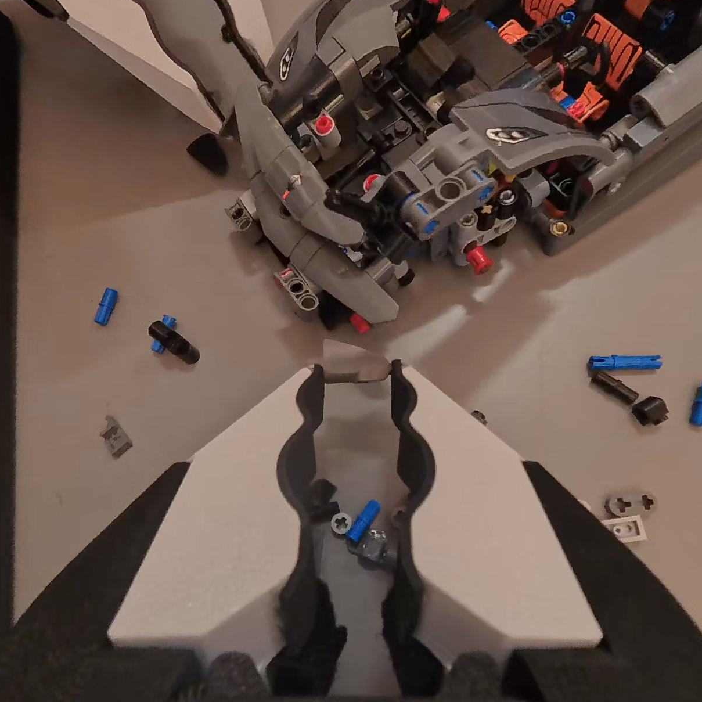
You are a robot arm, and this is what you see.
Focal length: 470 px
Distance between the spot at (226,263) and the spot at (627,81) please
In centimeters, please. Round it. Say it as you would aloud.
sixteen centimetres
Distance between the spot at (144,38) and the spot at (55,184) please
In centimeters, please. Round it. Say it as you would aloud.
nine centimetres
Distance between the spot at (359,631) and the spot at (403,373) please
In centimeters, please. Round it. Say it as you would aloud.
nine centimetres
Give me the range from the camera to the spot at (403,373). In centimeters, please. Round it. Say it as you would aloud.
twelve centimetres
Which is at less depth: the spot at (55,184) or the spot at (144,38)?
the spot at (144,38)
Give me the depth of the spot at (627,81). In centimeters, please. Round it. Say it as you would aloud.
seventeen centimetres
